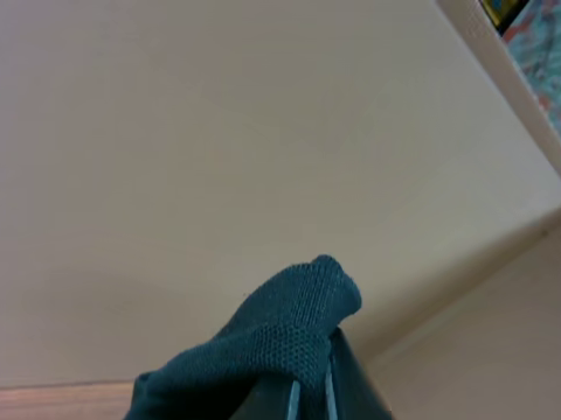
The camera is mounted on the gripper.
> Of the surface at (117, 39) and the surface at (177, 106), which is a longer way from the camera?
surface at (177, 106)
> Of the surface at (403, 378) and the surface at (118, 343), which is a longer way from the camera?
surface at (403, 378)
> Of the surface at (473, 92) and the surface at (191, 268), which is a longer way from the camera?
surface at (191, 268)
